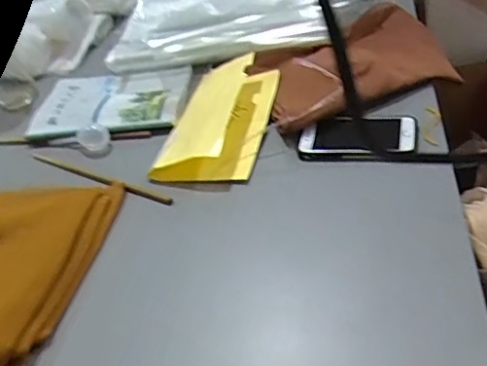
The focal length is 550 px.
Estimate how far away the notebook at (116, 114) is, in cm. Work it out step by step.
Edge pixels: (35, 111), (188, 95)
Real size ≈ 21.5 cm
Apparent size = √((188 − 35)² + (111 − 95)²) = 154 px
Depth = focal length × real size / apparent size = 550 × 21.5 / 154 = 76.8 cm
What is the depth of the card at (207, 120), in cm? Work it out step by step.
Edge pixels: (254, 54), (182, 183)
Real size ≈ 19.0 cm
Apparent size = √((254 − 182)² + (183 − 54)²) = 148 px
Depth = focal length × real size / apparent size = 550 × 19.0 / 148 = 70.6 cm
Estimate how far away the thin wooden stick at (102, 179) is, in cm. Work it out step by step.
Edge pixels: (32, 154), (173, 202)
Real size ≈ 18.3 cm
Apparent size = √((173 − 32)² + (202 − 154)²) = 149 px
Depth = focal length × real size / apparent size = 550 × 18.3 / 149 = 67.6 cm
